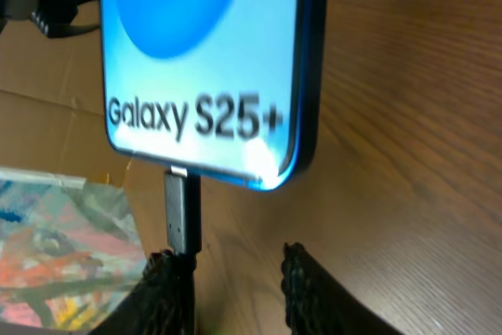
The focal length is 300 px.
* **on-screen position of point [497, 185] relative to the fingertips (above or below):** Above.
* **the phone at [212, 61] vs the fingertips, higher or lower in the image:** Higher.
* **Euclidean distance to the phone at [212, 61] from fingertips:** 6.5cm.
